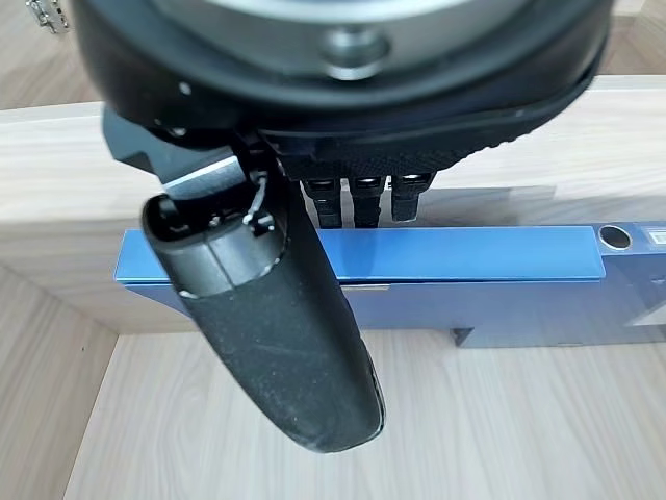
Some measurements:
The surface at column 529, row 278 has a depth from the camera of 16.3 centimetres.
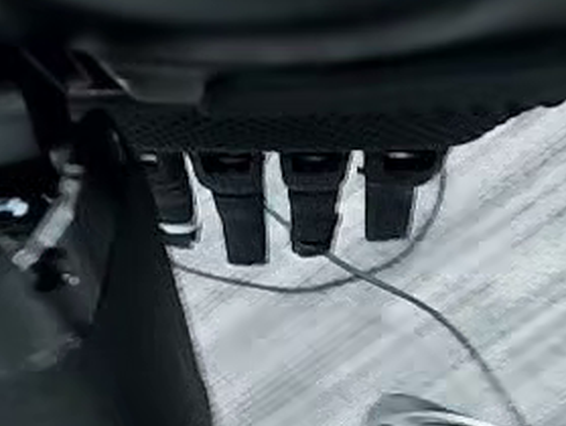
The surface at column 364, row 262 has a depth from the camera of 65.6 centimetres.
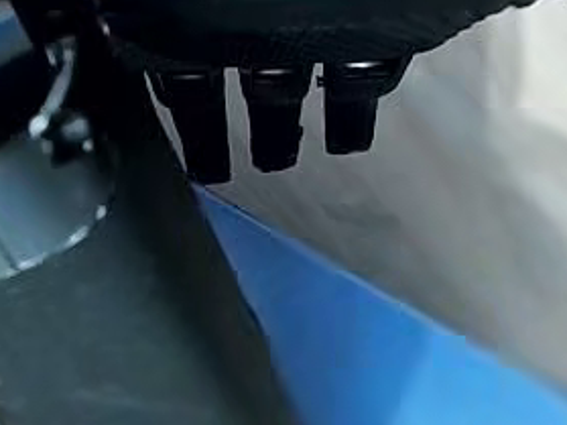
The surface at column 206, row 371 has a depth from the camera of 6.6 centimetres.
